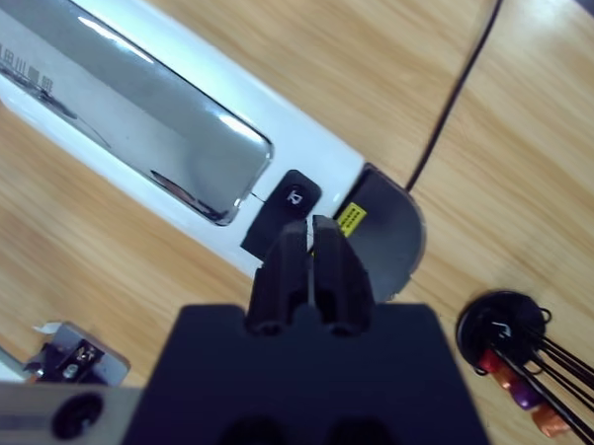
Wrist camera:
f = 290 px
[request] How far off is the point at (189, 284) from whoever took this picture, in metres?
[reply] 0.382 metres
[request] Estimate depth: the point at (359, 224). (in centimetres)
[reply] 19.2 centimetres
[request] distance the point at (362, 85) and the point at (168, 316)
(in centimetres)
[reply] 37.6 centimetres
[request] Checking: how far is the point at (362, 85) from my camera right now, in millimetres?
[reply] 337 millimetres
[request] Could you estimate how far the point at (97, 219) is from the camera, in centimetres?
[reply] 38.0 centimetres
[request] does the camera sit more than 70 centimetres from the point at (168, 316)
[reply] no
